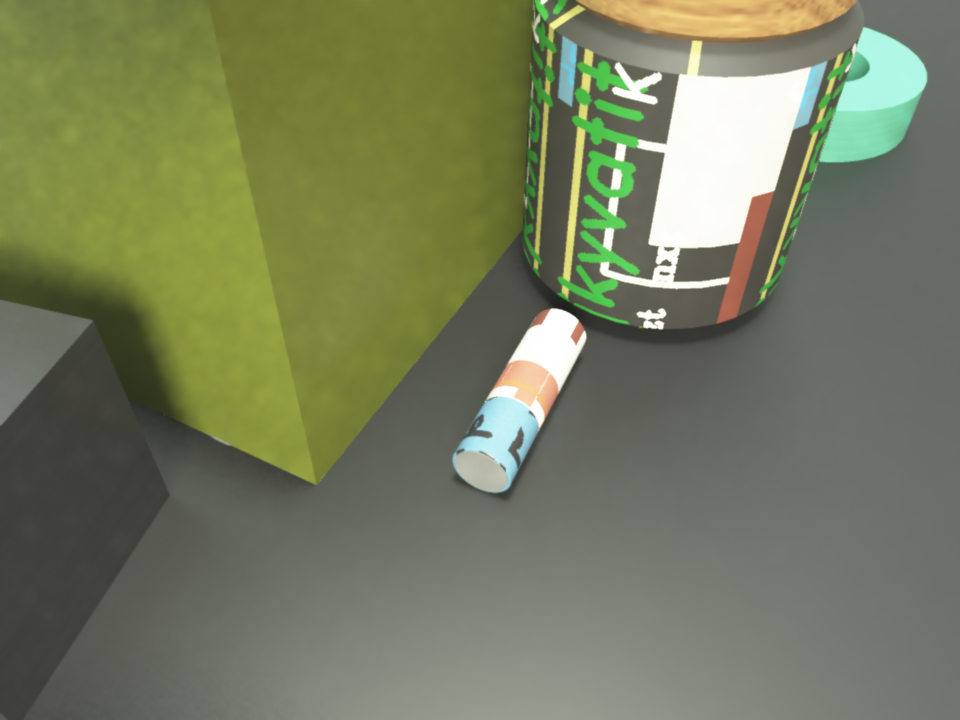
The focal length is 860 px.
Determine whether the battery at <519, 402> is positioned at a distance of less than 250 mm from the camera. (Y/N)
Y
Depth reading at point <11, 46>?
144 mm
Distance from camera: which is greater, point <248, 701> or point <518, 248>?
point <518, 248>
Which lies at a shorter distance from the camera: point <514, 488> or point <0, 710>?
point <0, 710>
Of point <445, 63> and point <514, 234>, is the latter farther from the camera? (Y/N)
Y
